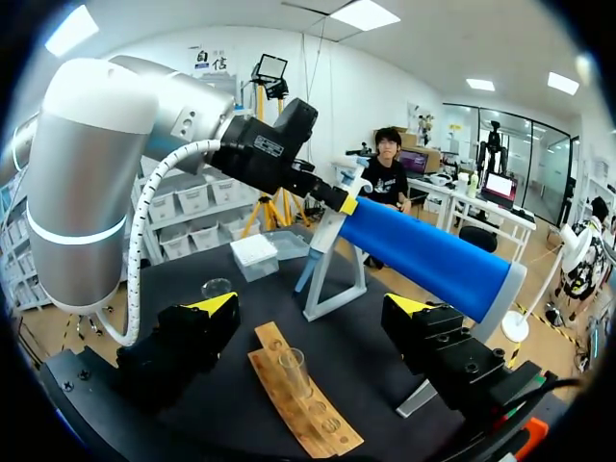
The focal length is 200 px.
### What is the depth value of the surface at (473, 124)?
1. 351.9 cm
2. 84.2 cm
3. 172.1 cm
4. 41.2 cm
1.

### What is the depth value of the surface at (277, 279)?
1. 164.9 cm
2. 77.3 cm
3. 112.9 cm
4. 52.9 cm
4.

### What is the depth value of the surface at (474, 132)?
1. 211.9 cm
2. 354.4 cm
2.

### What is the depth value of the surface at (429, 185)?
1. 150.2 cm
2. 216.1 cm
1.

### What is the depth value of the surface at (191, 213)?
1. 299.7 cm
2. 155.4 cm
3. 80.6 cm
2.

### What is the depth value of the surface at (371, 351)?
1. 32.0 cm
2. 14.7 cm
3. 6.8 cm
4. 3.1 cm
1.

